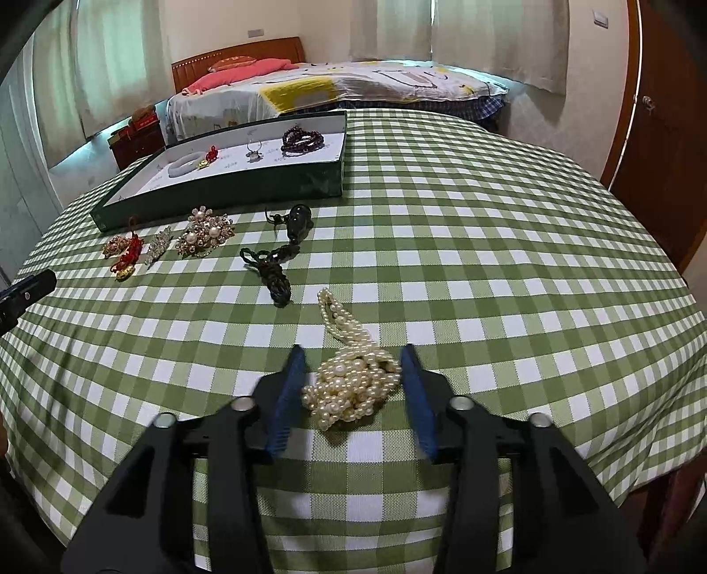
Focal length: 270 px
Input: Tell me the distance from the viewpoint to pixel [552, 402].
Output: 10.2 cm
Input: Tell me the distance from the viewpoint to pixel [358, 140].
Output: 34.5 cm
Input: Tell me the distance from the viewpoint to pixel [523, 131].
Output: 123.2 cm
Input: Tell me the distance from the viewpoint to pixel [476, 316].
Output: 14.3 cm
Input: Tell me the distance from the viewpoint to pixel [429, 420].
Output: 7.1 cm
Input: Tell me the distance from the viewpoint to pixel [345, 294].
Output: 15.9 cm
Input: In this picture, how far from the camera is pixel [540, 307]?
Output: 14.3 cm
